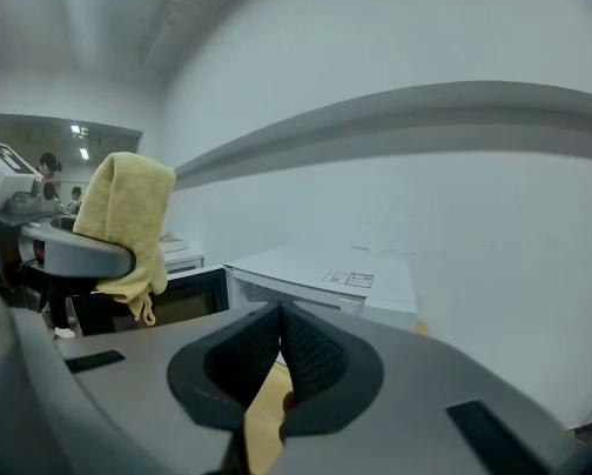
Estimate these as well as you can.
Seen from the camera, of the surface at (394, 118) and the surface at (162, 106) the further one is the surface at (162, 106).
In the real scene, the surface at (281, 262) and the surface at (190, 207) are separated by 130.8 centimeters, point to point.
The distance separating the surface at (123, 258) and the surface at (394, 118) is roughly 78.9 centimeters.
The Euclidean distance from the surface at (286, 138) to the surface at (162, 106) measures 215.8 centimeters.
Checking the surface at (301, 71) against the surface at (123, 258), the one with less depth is the surface at (123, 258).
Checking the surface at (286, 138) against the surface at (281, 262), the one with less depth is the surface at (281, 262).
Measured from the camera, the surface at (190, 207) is 138.5 centimeters away.
